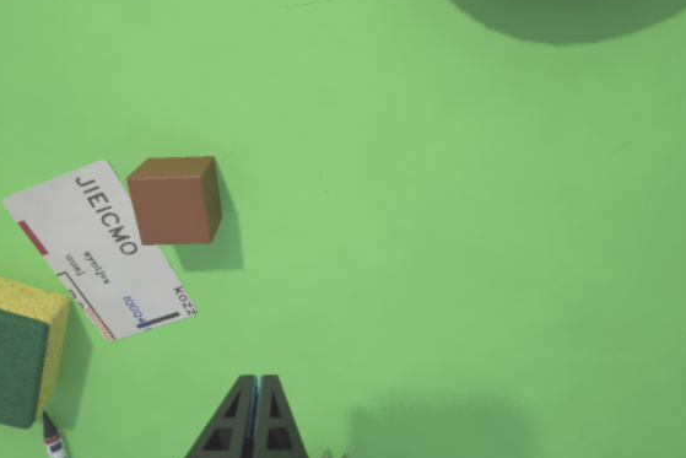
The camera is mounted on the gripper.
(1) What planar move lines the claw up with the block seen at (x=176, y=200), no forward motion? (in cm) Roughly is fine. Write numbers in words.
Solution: Left by four centimetres; up by two centimetres.
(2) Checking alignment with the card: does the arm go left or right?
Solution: Left.
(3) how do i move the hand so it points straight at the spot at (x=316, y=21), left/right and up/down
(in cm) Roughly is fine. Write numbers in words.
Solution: Right by two centimetres; up by seven centimetres.
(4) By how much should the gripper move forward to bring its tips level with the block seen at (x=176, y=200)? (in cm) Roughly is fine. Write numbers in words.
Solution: Eight centimetres.
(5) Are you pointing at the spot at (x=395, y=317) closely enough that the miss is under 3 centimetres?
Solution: No.
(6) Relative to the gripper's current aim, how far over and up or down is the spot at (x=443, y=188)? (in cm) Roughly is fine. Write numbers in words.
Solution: Right by seven centimetres; up by one centimetre.
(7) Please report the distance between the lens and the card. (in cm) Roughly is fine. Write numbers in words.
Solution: Twenty centimetres.
